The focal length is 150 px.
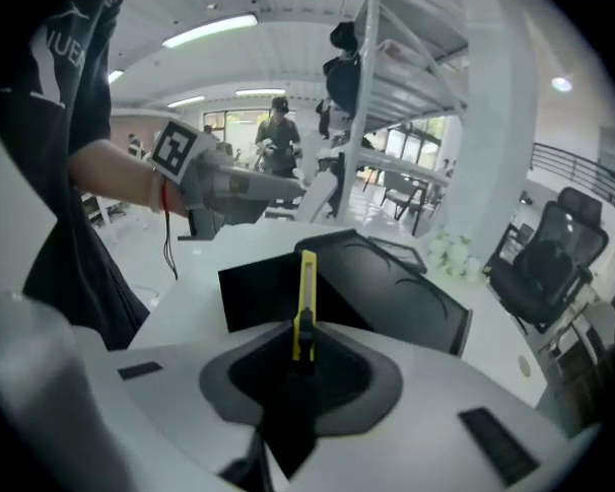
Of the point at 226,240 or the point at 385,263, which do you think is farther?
the point at 226,240

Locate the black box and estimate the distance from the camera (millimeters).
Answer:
(387, 281), 192 millimeters

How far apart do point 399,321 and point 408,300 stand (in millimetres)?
39

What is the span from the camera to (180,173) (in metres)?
0.128

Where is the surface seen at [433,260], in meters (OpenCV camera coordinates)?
(0.363, 0.041, 0.363)

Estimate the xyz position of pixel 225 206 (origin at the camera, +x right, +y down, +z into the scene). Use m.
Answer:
(-0.110, -0.053, 0.187)

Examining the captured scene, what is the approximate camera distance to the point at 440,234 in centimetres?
35.6

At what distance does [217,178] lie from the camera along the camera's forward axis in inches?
5.98

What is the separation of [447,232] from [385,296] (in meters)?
0.364

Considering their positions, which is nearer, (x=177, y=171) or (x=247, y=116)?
(x=177, y=171)

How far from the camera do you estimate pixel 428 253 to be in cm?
39.0

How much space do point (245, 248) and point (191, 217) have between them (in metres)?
0.173

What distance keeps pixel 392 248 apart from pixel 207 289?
0.454 meters

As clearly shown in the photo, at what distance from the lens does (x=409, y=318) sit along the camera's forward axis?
0.144 meters

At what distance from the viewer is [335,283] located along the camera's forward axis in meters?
0.182

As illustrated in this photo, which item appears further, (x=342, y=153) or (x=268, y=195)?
(x=342, y=153)

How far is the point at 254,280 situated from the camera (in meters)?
0.217

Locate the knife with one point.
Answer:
(305, 295)

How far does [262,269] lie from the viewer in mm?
218
